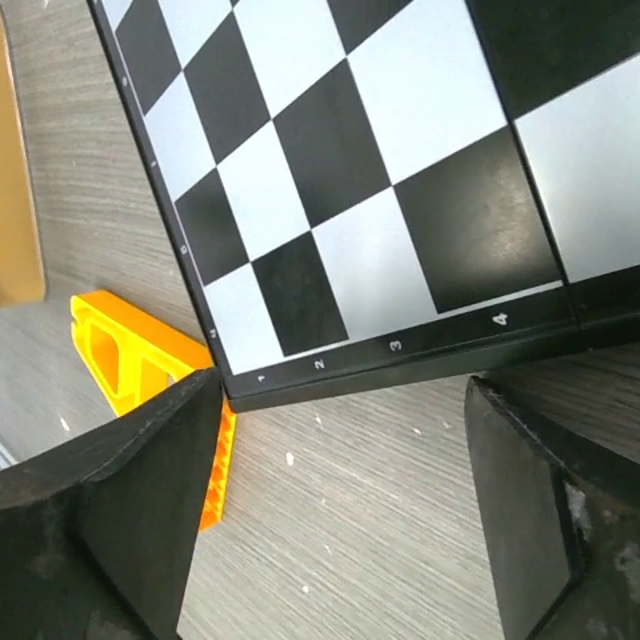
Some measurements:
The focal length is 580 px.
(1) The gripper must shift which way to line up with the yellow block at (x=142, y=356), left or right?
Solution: left
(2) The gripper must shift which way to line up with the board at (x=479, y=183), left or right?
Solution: right
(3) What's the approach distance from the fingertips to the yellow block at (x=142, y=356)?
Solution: 7.2 cm
